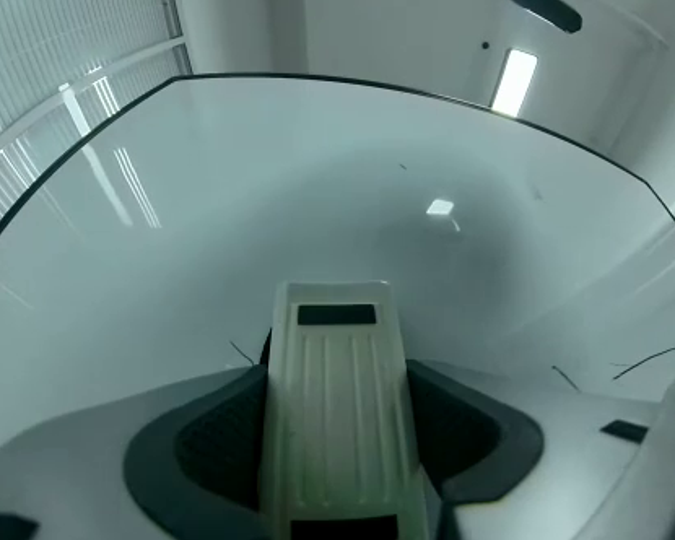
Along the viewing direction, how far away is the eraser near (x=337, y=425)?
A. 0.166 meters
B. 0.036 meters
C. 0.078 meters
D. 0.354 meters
C.

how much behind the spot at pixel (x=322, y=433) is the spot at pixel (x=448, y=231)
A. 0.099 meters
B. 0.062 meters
A.

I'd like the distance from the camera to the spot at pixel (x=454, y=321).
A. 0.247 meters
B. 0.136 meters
B.

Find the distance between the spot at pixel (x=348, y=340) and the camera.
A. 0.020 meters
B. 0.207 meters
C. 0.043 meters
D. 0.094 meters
D.

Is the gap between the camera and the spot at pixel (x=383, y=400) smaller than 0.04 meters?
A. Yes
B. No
B.

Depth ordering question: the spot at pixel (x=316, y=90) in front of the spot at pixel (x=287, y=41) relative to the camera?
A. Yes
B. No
A.

